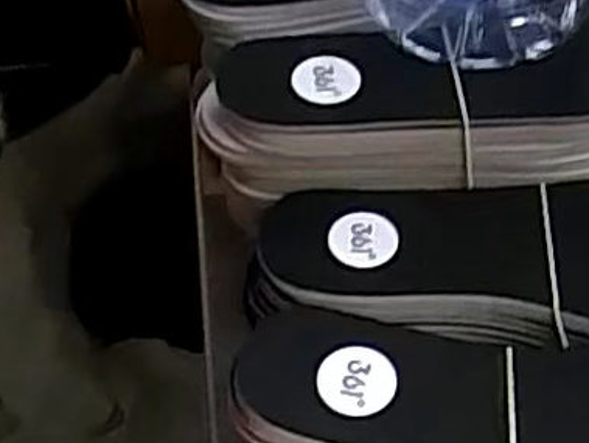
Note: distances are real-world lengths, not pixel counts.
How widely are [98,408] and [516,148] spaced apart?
29.26 inches

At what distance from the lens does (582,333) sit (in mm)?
364

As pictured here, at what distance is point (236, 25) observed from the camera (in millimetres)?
428

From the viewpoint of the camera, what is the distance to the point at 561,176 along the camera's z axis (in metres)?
0.404

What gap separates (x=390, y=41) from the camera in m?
0.409

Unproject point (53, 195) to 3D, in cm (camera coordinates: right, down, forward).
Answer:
(-27.3, -3.0, 119.1)

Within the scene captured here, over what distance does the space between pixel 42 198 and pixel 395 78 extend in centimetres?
86.6

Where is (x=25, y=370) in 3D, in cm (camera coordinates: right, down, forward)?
(-27.6, 15.5, 108.3)

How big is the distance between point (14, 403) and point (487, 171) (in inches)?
32.07

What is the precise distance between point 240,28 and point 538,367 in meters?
0.189

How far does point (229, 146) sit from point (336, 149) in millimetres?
43

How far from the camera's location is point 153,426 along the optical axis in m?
1.010

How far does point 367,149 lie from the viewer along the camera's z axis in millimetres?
391

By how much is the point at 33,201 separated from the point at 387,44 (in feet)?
2.854

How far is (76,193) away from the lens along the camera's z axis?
1.173 meters

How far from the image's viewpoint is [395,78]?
400mm

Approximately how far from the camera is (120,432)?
1.004m

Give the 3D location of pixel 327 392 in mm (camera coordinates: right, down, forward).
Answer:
(11, 59, 343)
